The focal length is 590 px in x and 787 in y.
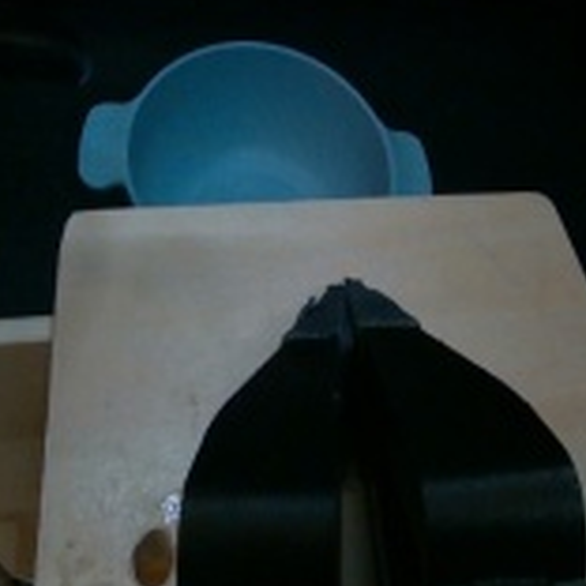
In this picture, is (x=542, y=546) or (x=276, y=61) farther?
(x=276, y=61)

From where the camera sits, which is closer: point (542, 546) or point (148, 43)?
point (542, 546)

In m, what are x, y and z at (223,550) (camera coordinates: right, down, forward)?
(-0.008, 0.023, 0.072)

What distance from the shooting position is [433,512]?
0.07 m

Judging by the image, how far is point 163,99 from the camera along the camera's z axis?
298 millimetres

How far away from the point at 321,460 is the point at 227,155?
0.27 metres

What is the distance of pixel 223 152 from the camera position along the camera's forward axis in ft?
1.10

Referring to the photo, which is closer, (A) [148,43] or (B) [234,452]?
(B) [234,452]

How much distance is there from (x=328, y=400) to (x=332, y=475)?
1.8 centimetres

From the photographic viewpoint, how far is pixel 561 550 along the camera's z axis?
7.1cm

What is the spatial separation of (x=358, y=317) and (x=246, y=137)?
232 millimetres

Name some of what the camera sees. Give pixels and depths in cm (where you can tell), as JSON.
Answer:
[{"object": "wooden box", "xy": [324, 249]}, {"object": "bowl", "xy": [249, 144], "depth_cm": 34.0}]

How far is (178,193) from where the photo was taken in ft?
1.04

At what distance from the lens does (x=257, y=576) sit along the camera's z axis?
0.236ft

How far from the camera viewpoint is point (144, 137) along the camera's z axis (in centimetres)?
28.8

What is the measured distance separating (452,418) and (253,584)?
3.3cm

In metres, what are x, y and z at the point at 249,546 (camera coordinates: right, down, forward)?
(-0.005, 0.023, 0.072)

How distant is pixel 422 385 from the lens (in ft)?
0.31
